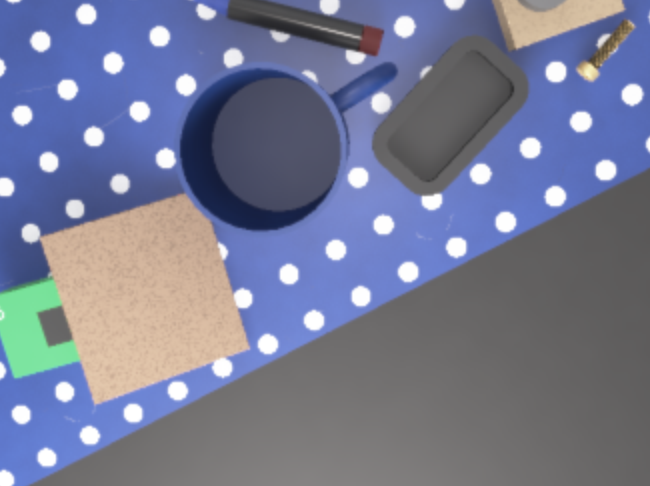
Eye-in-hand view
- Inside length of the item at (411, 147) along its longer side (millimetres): 74
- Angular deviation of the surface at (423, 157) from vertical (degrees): 90
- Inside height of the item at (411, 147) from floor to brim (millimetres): 8
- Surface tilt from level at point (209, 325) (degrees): 23
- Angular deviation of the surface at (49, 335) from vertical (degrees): 90
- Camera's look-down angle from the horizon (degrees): 82
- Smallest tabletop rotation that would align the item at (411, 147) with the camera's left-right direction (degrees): 48
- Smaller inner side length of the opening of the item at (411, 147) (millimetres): 35
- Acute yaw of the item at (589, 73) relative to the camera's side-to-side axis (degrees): 50
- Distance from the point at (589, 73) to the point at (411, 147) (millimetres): 106
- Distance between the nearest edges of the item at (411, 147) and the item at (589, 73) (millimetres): 29
